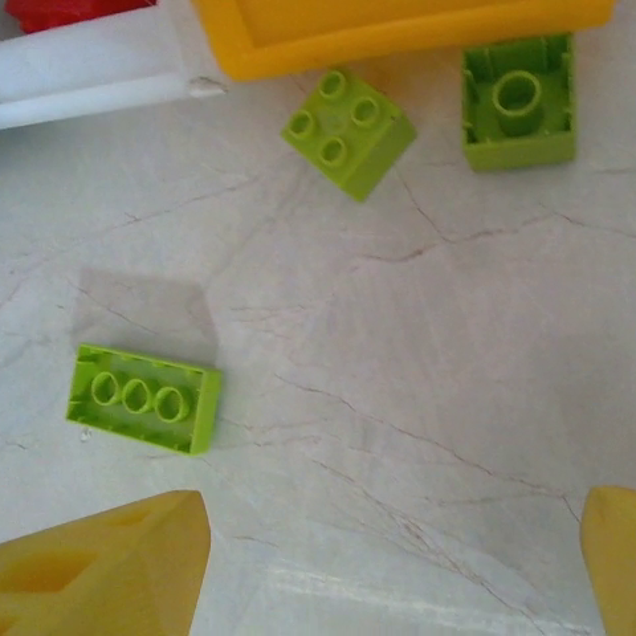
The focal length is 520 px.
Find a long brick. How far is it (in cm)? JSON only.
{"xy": [143, 398], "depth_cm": 19.7}
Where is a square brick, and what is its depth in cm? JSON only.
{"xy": [349, 130], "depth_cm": 16.8}
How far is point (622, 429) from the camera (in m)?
0.151
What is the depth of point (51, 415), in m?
0.227
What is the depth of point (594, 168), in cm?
16.0
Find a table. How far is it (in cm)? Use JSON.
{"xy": [497, 371], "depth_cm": 16.4}
